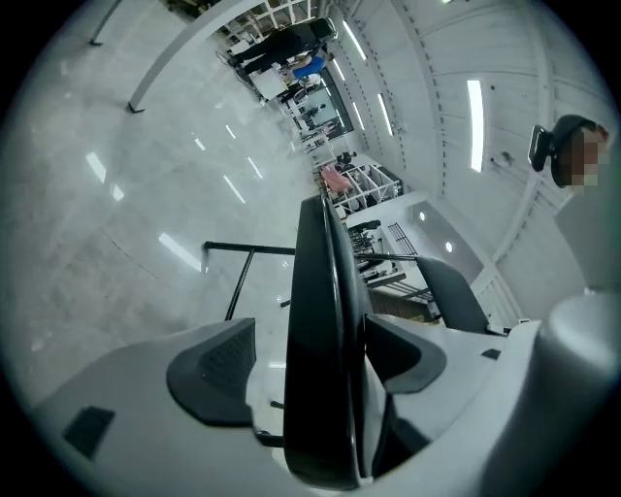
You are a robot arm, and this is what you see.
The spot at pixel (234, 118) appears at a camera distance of 0.78 m.
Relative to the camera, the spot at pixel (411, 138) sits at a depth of 3.00 m.
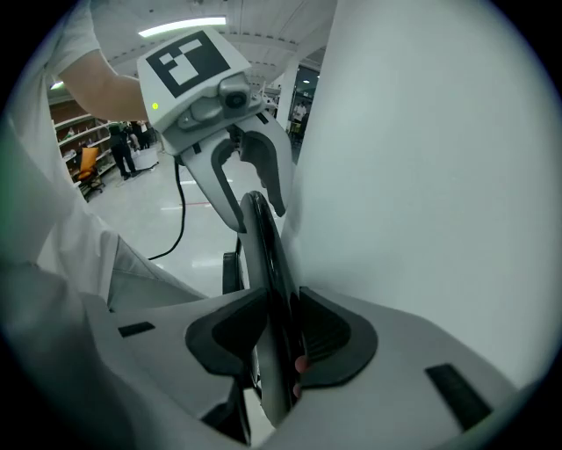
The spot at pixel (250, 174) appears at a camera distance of 2.58 m.
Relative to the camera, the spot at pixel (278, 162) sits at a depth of 0.13 m.
